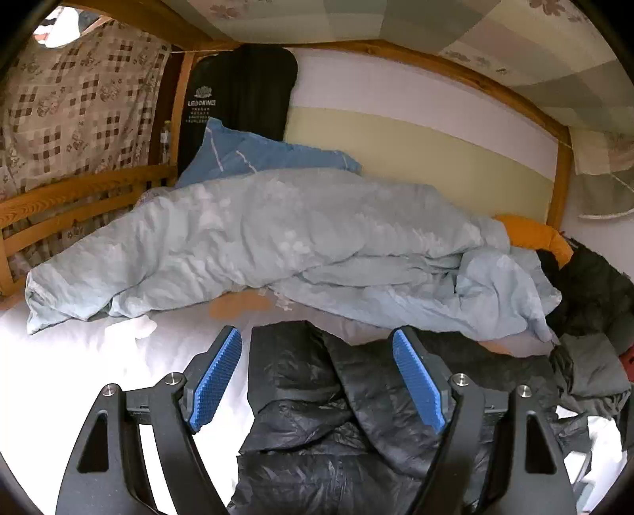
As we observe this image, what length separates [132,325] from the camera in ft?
1.129

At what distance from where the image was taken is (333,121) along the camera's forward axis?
0.857 meters

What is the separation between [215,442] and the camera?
8.34 inches

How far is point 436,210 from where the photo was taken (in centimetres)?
71.9

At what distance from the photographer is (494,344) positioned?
1.461 ft

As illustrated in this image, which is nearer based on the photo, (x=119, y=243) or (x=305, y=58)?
(x=119, y=243)

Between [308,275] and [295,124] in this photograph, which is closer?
[308,275]

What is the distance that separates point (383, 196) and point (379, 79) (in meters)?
0.555

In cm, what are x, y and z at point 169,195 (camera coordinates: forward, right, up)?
(52.3, -37.7, 17.8)

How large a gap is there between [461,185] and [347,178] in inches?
22.72

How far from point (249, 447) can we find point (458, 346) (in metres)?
0.362

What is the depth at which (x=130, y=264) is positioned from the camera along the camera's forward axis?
406 millimetres

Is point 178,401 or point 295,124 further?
point 295,124

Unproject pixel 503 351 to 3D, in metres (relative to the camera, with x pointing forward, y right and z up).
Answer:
(0.417, 0.439, -0.204)

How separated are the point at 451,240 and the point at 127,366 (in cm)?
82.8

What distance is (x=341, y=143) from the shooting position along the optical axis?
2.918 feet

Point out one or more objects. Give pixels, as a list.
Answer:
- mattress [79,376]

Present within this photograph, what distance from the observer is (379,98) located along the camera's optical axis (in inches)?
31.38
